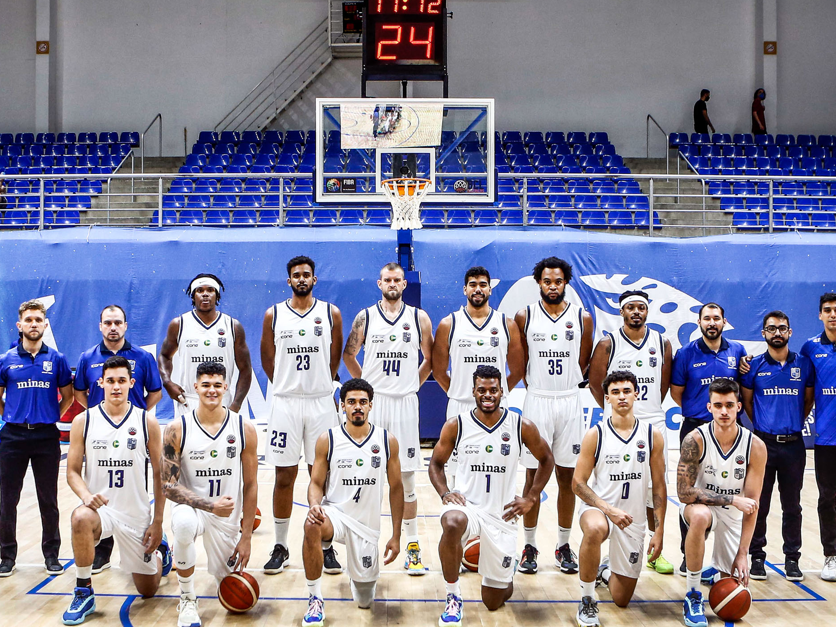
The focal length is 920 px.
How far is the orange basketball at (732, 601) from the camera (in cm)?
575.8
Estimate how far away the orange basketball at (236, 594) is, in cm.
582.4
